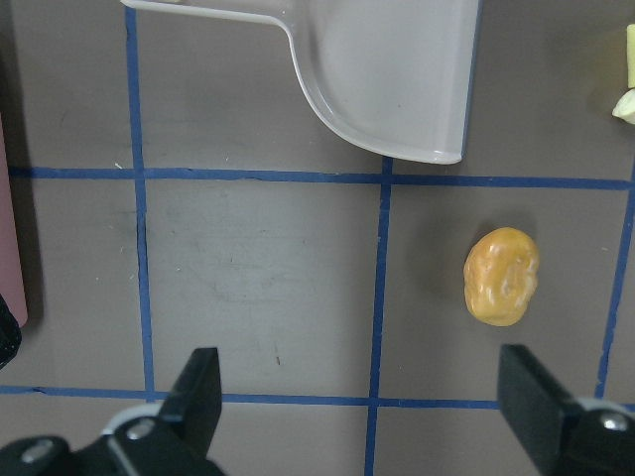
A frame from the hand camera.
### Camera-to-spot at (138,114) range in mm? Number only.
437

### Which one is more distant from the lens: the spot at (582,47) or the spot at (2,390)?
spot at (2,390)

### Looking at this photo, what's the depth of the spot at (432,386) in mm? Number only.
492

